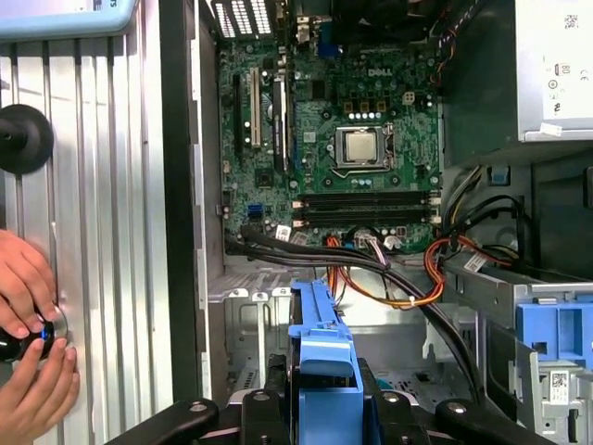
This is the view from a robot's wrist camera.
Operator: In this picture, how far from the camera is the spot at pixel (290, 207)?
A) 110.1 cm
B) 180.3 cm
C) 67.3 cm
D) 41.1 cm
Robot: D
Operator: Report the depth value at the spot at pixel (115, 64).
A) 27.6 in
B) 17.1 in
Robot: B
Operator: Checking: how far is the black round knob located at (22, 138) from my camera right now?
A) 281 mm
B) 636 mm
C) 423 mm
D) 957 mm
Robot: C
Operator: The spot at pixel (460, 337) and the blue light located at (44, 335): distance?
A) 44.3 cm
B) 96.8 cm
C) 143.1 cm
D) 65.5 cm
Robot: A
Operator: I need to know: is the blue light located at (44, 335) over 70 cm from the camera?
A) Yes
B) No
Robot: B
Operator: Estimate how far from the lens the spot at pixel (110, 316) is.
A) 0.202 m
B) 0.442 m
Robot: B
